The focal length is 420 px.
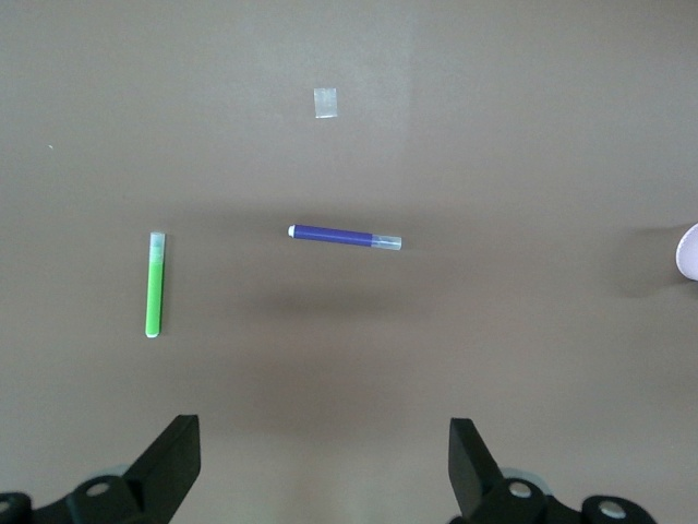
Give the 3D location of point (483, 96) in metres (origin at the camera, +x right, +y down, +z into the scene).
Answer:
(0.145, -0.188, 0.465)

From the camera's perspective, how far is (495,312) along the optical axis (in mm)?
539

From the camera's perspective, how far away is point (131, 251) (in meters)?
0.497

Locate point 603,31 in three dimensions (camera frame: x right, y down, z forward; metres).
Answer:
(0.271, -0.254, 0.451)

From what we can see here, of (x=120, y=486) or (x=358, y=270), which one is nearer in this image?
(x=120, y=486)

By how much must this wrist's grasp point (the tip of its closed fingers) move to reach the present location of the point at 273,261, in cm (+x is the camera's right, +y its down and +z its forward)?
(-8.5, -6.9, 34.3)

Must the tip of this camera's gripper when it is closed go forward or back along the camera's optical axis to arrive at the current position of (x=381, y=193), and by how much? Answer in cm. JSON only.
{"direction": "forward", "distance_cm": 32.6}

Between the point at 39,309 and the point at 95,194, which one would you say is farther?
the point at 39,309

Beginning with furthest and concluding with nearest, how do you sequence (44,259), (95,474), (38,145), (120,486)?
1. (95,474)
2. (44,259)
3. (38,145)
4. (120,486)

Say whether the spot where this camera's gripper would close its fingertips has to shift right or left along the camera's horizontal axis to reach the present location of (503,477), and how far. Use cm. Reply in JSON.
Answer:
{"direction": "right", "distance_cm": 5.2}

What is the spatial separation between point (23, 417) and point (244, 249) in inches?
14.90

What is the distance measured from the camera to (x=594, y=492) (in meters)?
0.623

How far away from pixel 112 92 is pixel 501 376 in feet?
1.891

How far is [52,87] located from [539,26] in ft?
1.711

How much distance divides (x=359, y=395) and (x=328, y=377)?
49mm

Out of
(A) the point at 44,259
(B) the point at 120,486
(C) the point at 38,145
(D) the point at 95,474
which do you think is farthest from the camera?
(D) the point at 95,474

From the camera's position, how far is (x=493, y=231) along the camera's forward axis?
0.509 metres

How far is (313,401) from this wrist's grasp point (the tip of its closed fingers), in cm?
41.8

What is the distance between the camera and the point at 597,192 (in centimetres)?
50.1

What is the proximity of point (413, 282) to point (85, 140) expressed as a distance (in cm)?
40.6

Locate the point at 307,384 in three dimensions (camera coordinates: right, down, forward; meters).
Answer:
(-0.060, 0.155, 0.557)

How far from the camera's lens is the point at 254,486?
59.8cm

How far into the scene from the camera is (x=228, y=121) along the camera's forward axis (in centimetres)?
46.1

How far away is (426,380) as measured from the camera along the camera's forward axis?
562mm

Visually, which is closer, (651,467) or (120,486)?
(120,486)

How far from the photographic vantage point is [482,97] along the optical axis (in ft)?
1.528

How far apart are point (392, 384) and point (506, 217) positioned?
259 mm
